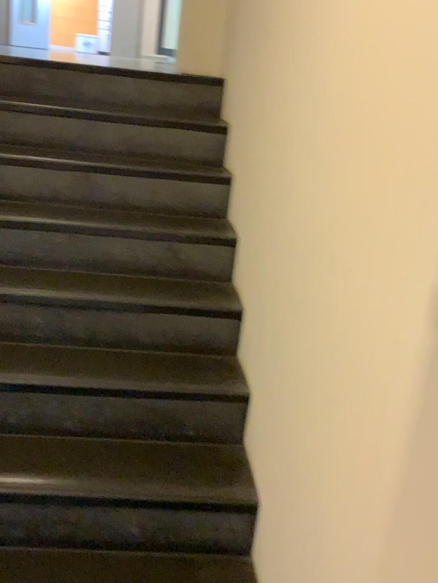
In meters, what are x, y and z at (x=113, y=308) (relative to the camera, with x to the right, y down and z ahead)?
(-0.34, 0.05, 2.23)

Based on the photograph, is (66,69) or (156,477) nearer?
(156,477)

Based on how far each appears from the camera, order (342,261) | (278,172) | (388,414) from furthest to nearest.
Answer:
(278,172) → (342,261) → (388,414)

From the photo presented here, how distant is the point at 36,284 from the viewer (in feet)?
7.44

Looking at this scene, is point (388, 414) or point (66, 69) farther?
point (66, 69)

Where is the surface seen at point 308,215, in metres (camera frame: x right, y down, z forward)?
(0.19, -0.16, 1.52)

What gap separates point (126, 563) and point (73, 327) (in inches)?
28.8

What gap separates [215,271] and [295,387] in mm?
984

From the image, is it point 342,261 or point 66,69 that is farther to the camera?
point 66,69

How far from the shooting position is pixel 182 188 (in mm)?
2748

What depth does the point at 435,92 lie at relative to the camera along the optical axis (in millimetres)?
958

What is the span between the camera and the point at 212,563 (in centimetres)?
184

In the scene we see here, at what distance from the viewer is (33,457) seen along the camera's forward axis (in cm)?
190

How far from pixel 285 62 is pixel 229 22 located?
1292 millimetres

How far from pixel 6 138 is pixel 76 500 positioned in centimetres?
154

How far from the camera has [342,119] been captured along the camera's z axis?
1.34 metres

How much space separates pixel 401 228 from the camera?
104 centimetres

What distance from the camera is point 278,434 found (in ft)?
5.38

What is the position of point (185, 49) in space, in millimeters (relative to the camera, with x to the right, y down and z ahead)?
(-155, -1143, 3292)

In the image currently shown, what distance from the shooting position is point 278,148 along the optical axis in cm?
185

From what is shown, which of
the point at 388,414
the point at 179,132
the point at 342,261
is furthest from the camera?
the point at 179,132

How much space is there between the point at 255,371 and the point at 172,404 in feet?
0.90

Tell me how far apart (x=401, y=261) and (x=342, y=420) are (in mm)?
338
